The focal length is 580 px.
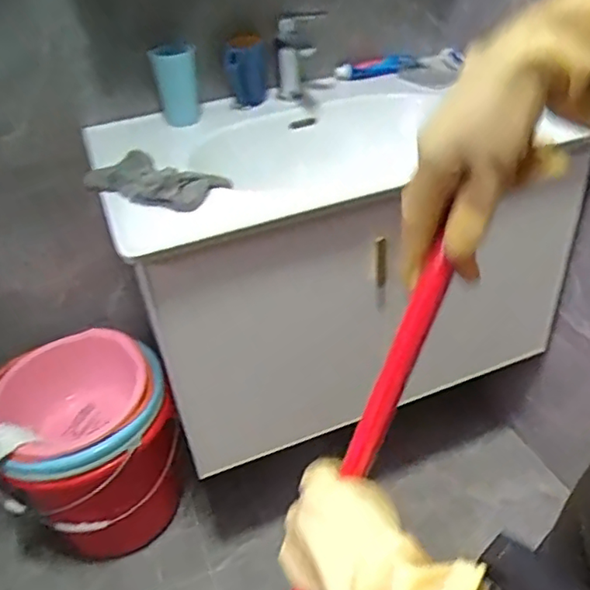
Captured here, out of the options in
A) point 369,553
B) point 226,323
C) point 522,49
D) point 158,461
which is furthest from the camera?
point 158,461

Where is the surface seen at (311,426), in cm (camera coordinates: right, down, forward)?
(3.1, 24.8, 109.0)

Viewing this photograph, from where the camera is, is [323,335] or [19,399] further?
[19,399]

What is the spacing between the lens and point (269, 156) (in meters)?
1.101

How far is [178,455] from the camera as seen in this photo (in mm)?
1183

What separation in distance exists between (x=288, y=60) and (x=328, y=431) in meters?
0.759

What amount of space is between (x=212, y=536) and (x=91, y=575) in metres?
0.262

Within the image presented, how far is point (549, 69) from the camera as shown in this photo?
1.076ft

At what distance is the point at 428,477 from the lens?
1381mm

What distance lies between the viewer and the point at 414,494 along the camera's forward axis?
1.359 metres

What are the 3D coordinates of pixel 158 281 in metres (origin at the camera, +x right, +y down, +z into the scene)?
(-0.177, -0.018, 0.749)

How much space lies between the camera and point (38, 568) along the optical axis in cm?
122.8

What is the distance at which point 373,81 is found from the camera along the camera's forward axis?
4.107 ft

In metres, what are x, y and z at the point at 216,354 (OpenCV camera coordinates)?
(-0.124, 0.093, 0.906)

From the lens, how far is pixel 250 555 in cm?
128.2

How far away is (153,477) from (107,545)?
0.671ft

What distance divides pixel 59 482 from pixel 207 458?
264 millimetres

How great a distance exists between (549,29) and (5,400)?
1.165m

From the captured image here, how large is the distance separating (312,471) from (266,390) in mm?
539

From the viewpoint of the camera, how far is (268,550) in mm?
1293

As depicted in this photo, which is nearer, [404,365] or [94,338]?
[404,365]

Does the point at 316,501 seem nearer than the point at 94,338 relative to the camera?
Yes

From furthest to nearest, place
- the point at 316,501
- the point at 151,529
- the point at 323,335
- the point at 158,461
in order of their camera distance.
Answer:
the point at 151,529, the point at 158,461, the point at 323,335, the point at 316,501
